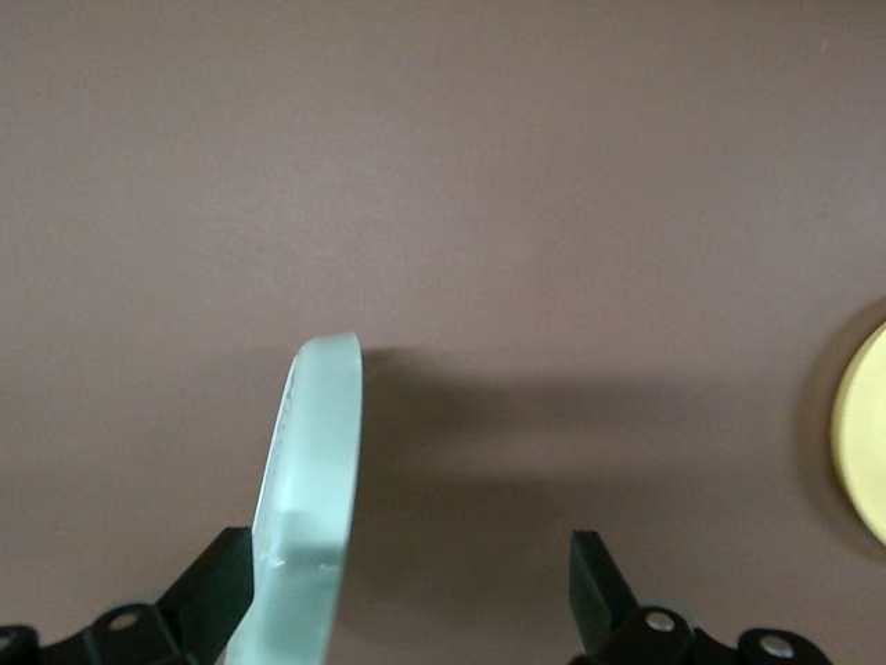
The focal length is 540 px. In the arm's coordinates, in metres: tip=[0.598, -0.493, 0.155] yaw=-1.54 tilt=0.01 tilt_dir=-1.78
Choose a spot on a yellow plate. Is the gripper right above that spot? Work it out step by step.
Yellow plate: at (860, 408)
Where the gripper would land: (427, 418)
Offset right in the image ≈ 0.261 m
Offset up in the image ≈ 0.001 m
Image right, in the arm's axes = (cos(yaw), sin(yaw)) = (cos(-1.54), sin(-1.54)) = (0.031, -1.000)
Image up, in the arm's axes = (-sin(yaw), cos(yaw)) = (1.000, 0.031)
Move = offset right × image right + offset up × image up = 0.261 × (0.031, -1.000) + 0.001 × (1.000, 0.031) = (0.009, -0.261) m
Target = tip + move = (0.598, -0.493) + (0.009, -0.261) = (0.607, -0.754) m
Length of the move = √(0.009² + (-0.261)²) = 0.261 m
Lined up (within 0.02 m)? 0.261 ≥ 0.02, so no
